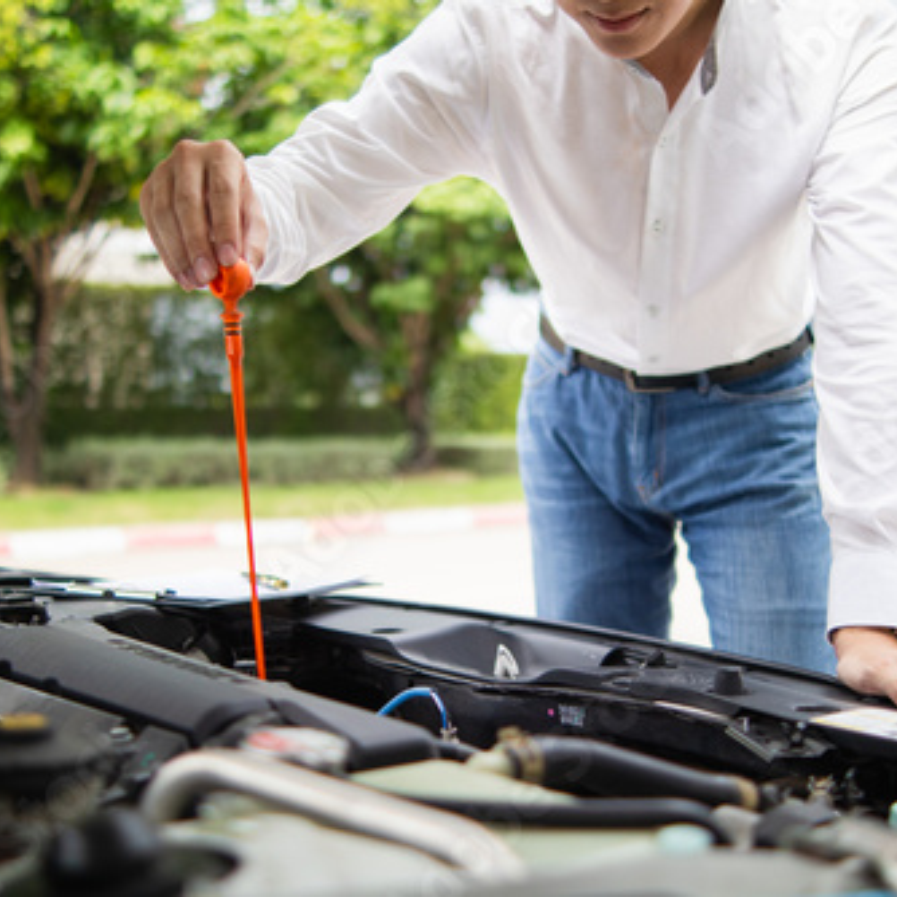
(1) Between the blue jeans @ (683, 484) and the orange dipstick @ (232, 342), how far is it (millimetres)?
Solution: Approximately 544 millimetres.
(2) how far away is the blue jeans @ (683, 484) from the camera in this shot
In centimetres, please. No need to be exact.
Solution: I'd estimate 184 centimetres.
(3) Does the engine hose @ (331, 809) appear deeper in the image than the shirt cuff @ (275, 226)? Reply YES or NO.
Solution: NO
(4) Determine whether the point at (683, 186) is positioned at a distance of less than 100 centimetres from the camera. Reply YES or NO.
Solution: NO
